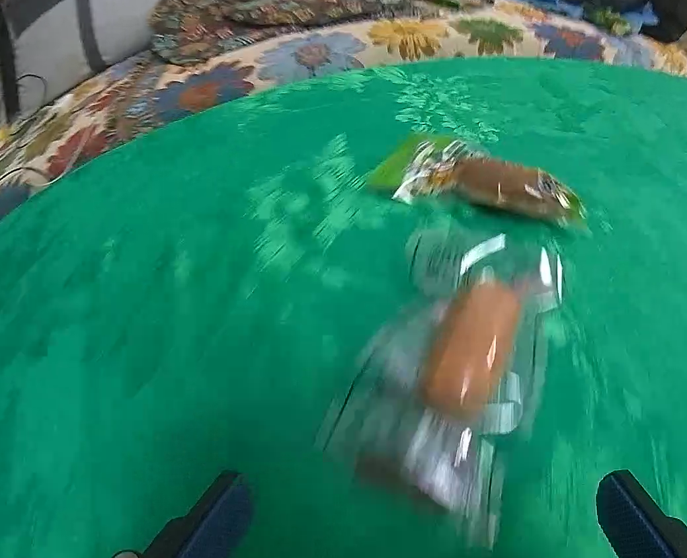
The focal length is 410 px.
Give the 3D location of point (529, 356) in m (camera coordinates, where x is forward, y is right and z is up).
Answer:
(0.156, 0.078, -0.031)

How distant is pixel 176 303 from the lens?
206 millimetres

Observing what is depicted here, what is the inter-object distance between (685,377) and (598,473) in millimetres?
74

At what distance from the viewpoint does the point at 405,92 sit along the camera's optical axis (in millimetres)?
315

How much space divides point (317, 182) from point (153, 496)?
0.193 meters

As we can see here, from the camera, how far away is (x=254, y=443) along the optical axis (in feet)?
0.511

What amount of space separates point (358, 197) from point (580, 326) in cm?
14.0

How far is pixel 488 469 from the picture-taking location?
0.135m

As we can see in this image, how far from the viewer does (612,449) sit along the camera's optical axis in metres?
0.130

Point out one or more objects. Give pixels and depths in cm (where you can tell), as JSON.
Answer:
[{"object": "clear wrapper", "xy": [464, 358]}, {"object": "green-edged wrapper", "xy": [504, 186], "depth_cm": 20.3}]

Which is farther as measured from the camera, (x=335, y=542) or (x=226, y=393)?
(x=226, y=393)

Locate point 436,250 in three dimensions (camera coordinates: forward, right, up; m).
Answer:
(0.189, 0.044, 0.014)

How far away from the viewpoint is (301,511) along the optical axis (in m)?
0.137

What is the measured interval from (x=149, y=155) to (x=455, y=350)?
0.987ft

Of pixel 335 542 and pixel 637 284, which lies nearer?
pixel 335 542

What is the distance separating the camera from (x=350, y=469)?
14.5 cm

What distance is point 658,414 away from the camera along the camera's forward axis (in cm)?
13.4

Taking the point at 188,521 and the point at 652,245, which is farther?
the point at 652,245
